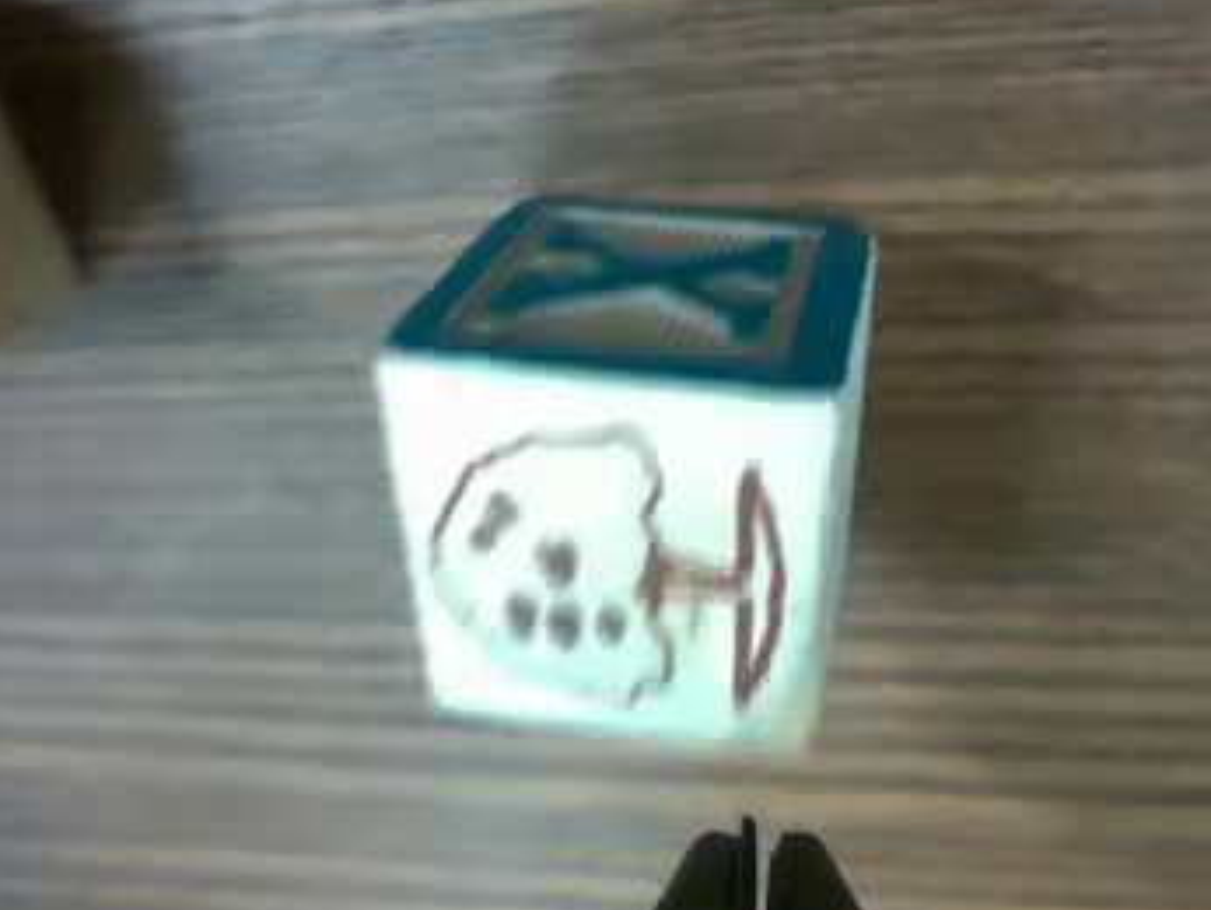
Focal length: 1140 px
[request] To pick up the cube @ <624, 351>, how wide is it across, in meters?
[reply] around 0.029m
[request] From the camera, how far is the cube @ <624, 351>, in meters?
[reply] around 0.071m
